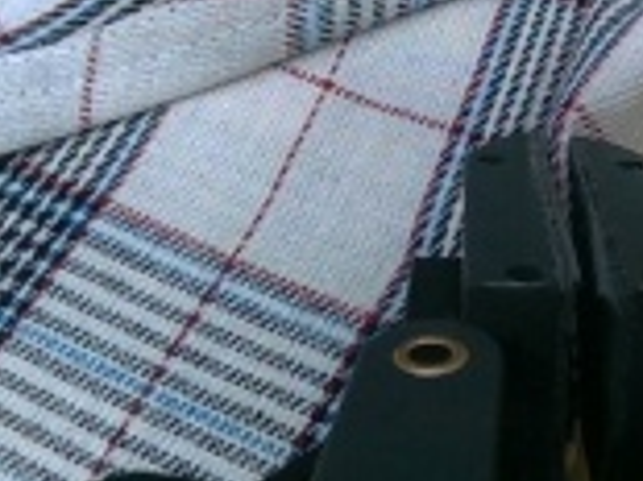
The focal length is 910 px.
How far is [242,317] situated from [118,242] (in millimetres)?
16

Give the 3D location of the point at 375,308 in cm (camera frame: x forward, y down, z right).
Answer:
(9.3, 0.7, 0.6)

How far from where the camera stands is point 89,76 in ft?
0.350

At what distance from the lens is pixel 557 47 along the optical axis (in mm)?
104

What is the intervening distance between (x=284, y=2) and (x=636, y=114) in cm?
4.4

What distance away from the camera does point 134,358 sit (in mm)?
96

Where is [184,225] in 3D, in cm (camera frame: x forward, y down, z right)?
(10.0, -0.2, -1.4)

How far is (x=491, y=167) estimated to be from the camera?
0.089 meters

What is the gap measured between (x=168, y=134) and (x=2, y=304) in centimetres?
2.4

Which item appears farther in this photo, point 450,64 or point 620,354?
point 450,64

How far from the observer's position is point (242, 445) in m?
0.091

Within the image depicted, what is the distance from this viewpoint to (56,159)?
0.346ft

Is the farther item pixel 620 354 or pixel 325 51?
pixel 325 51

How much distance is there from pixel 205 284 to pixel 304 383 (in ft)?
0.049

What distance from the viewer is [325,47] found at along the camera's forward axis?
4.25 inches

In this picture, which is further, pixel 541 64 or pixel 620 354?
pixel 541 64

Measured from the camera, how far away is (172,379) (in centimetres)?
9.4

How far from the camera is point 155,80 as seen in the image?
0.106 metres

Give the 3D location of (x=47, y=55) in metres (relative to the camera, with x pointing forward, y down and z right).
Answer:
(0.107, -0.021, -0.031)

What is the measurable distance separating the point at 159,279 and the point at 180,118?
0.019m
